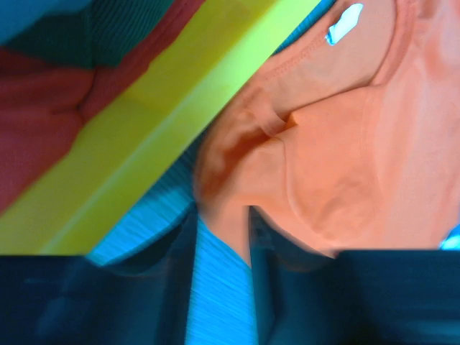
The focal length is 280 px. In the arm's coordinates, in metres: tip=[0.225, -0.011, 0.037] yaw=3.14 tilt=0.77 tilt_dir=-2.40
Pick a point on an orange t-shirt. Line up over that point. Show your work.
Orange t-shirt: pixel (338, 140)
Going straight down, the gripper lands at: (202, 193)
Error right in the picture ≈ 0.132 m
Error up in the picture ≈ 0.011 m
Picture right, in the arm's axes = (cos(yaw), sin(yaw)) = (cos(3.14), sin(3.14)) = (-1.000, 0.002)
Picture up, in the arm's axes = (-sin(yaw), cos(yaw)) = (-0.002, -1.000)
Move = error right * picture right + error up * picture up = 0.132 * (-1.000, 0.002) + 0.011 * (-0.002, -1.000) = (-0.132, -0.011) m
Goal = tip + move = (0.225, -0.011) + (-0.132, -0.011) = (0.093, -0.022) m
Distance to move = sqrt((-0.132)^2 + (-0.011)^2) = 0.132 m
Lined up before the move (within 0.02 m)? 0.132 >= 0.02, so no
